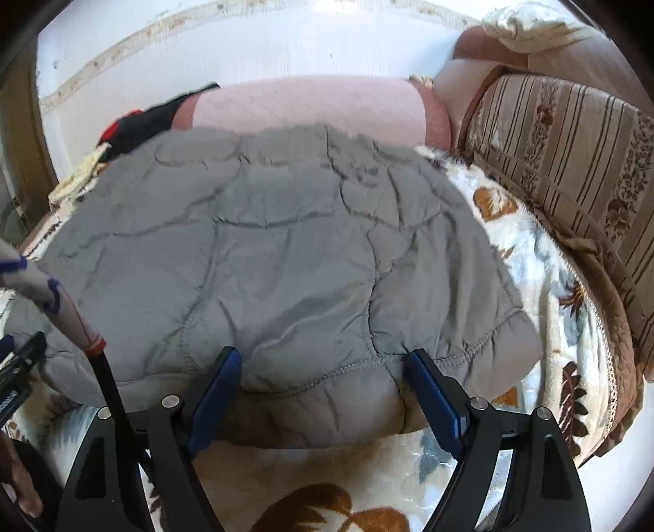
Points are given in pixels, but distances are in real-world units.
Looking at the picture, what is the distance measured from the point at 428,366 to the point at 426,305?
0.04 m

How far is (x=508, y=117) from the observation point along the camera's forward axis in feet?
1.36

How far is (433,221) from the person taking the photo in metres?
0.17

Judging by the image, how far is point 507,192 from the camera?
1.382 feet

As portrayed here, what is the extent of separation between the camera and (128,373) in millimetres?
96

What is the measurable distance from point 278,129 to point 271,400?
26.8 centimetres

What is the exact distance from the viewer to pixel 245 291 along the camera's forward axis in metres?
0.12

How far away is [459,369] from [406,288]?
0.175 ft

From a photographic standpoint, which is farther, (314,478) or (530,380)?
(530,380)

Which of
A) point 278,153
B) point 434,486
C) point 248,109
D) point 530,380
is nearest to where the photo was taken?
point 434,486

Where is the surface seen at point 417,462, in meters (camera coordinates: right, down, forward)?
(0.061, 0.128, 0.121)

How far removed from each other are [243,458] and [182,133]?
0.32 m

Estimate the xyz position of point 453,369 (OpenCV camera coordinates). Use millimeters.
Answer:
(64, 51, 108)

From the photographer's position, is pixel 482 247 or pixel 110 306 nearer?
pixel 110 306

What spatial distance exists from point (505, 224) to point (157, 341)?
45.3 centimetres

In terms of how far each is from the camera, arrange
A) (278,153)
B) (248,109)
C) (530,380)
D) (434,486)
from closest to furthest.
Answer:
1. (434,486)
2. (530,380)
3. (278,153)
4. (248,109)

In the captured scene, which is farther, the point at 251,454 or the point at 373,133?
the point at 373,133

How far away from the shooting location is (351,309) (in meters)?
0.12

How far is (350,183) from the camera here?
0.19 m

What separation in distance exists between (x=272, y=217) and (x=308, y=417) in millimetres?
115

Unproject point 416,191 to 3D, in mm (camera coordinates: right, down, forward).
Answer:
(76, -64, 200)

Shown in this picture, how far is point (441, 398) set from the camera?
0.07 metres

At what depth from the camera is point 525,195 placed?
0.41 meters
